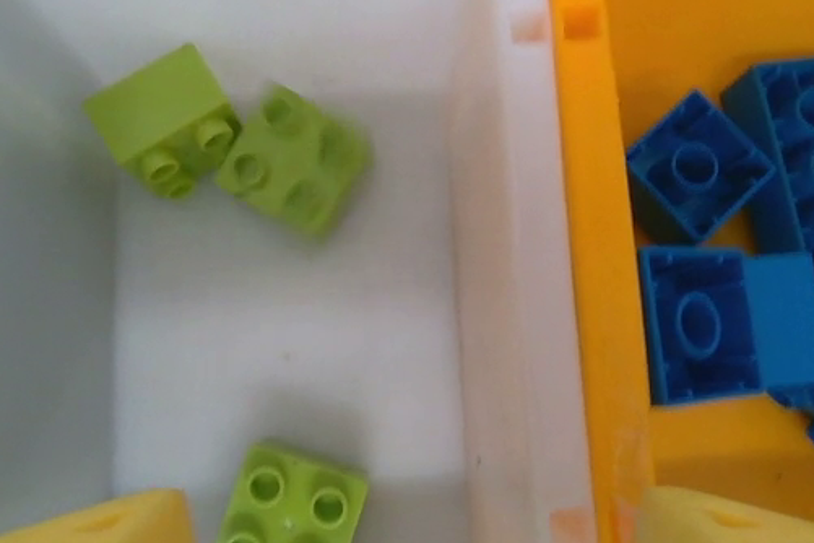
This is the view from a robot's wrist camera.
Input: If a laser dot intended for the blue brick at (696, 169) fell on the lime brick at (298, 158), would the dot be off to the left or right of where it should be?
Output: left
Input: With only rightward moves allowed in the camera's view, which of the green brick at (294, 508) or the blue brick at (696, 169) should be moved to close the gap between them?
Output: the green brick
